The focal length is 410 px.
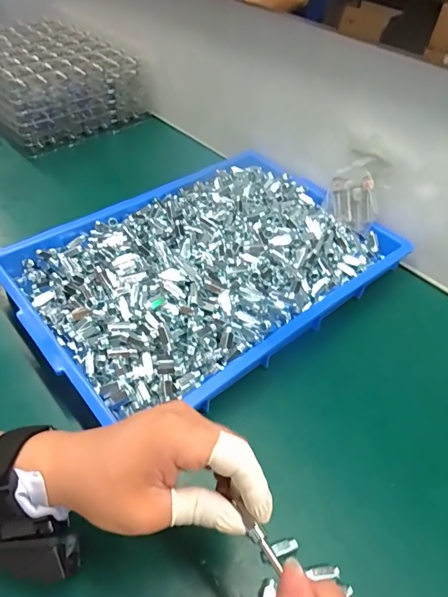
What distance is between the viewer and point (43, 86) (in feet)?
2.13

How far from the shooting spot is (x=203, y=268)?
427 mm

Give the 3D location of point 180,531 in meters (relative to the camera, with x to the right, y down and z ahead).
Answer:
(-0.035, 0.186, 0.319)

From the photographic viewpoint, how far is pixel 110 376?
37.0 cm

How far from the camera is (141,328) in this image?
388 mm

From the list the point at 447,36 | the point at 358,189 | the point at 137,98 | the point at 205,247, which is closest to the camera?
the point at 205,247

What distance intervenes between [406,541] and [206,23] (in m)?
0.75

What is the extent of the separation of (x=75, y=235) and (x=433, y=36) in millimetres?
1839

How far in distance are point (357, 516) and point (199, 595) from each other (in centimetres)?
14.0

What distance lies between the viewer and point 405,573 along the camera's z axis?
315mm

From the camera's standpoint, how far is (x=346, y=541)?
1.060ft

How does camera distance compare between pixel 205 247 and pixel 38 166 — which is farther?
pixel 38 166

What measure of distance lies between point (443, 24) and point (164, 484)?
2.08 meters

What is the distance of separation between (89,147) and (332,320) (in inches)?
21.12

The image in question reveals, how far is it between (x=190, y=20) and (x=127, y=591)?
2.579 feet

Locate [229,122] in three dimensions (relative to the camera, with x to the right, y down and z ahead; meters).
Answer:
(0.008, -0.324, 0.769)

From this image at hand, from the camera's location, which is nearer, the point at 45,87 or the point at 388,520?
the point at 388,520

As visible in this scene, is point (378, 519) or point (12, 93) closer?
point (378, 519)

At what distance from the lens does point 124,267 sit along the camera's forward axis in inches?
16.86

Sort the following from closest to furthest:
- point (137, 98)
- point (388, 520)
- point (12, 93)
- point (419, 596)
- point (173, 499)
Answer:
1. point (173, 499)
2. point (419, 596)
3. point (388, 520)
4. point (12, 93)
5. point (137, 98)

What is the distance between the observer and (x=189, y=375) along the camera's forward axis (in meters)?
0.38

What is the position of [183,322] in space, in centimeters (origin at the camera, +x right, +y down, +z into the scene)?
(-4.0, 2.4, 39.4)

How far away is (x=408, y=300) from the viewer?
0.51 m
